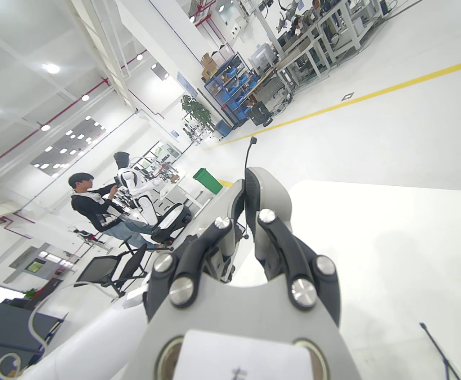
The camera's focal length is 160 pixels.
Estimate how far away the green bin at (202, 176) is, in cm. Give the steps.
True span ≈ 48.5 cm
Edge pixels: (197, 171), (218, 191)
Apparent span = √((218 - 197)² + (191 - 171)²) = 29 px
Distance from the camera = focal length · true span / apparent span = 160 · 48.5 / 29 = 267.6 cm
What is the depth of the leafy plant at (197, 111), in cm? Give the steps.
True span ≈ 131.0 cm
Edge pixels: (182, 98), (213, 125)
Apparent span = √((213 - 182)² + (125 - 98)²) = 41 px
Distance from the camera = focal length · true span / apparent span = 160 · 131.0 / 41 = 511.2 cm
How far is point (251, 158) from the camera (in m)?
2.888
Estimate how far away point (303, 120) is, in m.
2.476
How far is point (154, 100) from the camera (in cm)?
628.3
